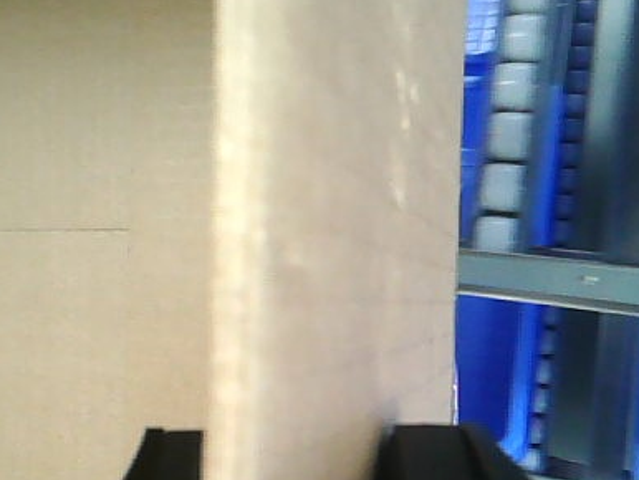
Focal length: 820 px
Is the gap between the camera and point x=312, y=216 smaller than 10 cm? Yes
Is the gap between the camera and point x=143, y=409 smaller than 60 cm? Yes
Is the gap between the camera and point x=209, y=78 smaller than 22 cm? No
